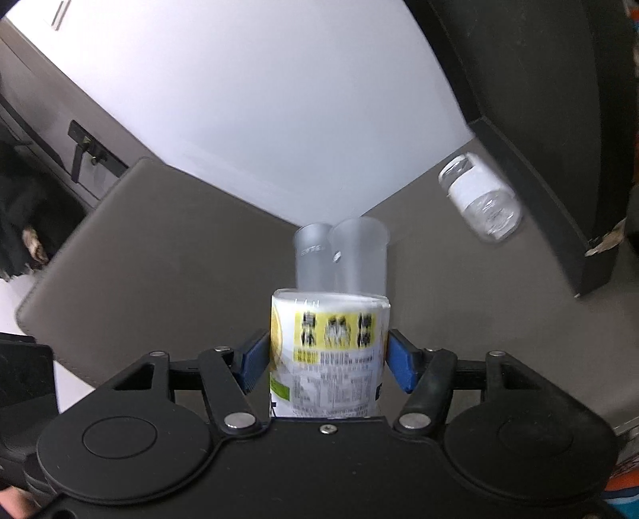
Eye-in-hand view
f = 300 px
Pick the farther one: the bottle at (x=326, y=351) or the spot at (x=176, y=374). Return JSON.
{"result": "bottle at (x=326, y=351)"}

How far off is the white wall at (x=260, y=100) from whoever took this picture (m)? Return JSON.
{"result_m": 0.406}

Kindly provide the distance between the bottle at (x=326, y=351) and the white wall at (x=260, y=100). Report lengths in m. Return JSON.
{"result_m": 0.429}

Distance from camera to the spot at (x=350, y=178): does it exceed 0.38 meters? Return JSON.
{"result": true}

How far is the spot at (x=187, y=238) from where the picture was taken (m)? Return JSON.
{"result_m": 0.423}

